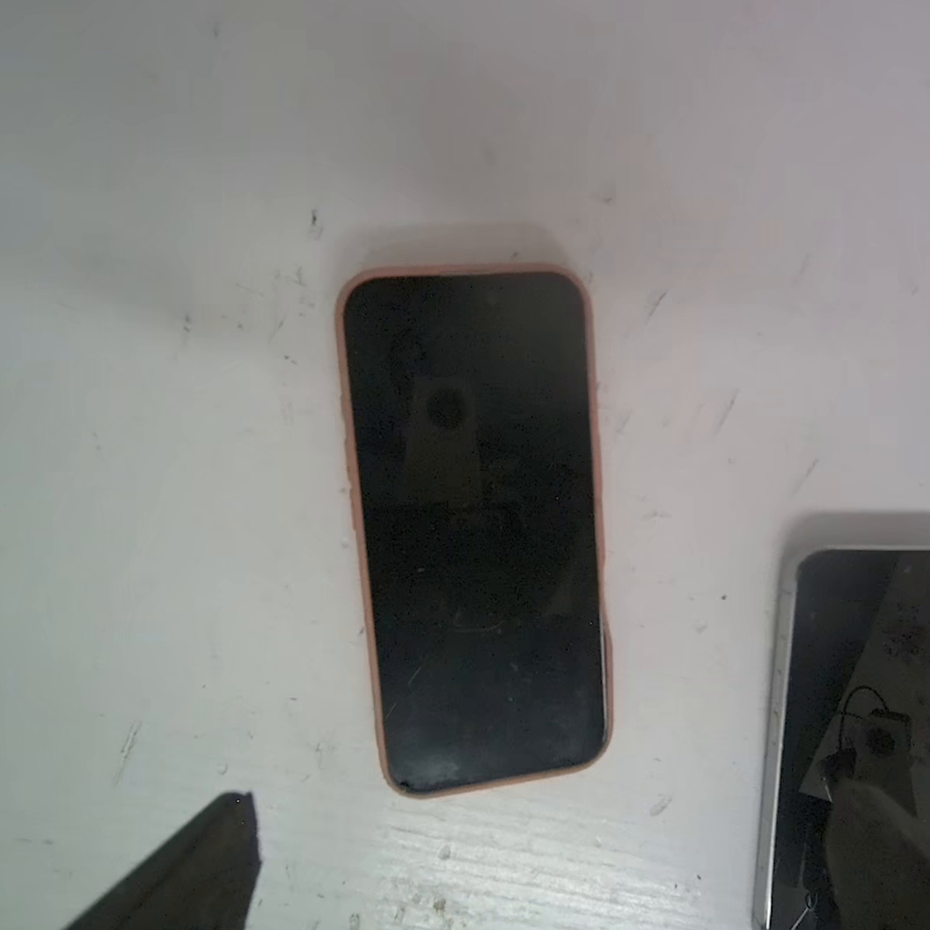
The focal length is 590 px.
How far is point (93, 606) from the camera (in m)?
0.172
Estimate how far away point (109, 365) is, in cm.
16.7
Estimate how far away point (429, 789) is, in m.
0.186
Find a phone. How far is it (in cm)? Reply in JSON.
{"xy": [468, 348], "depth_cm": 17.4}
